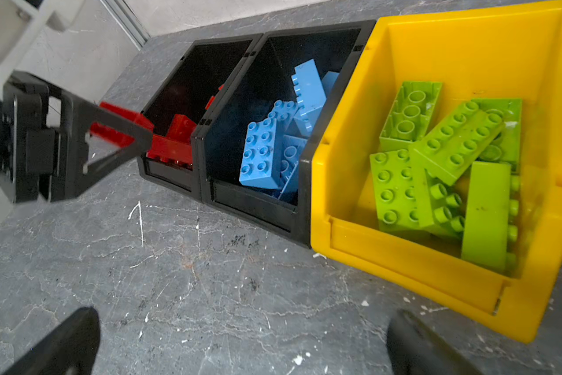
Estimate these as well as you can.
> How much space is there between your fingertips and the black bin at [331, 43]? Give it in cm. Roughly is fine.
24
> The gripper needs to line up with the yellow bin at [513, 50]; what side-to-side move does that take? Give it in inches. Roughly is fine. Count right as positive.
8
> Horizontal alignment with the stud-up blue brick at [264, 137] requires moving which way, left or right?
right
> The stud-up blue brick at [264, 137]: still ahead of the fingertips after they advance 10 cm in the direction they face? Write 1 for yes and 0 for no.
1
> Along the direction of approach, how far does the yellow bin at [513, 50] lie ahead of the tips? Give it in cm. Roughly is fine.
15
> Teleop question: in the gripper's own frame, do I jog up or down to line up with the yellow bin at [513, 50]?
up
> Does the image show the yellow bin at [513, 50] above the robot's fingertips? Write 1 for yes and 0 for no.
1
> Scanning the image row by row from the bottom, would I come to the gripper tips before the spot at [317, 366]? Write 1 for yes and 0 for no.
0
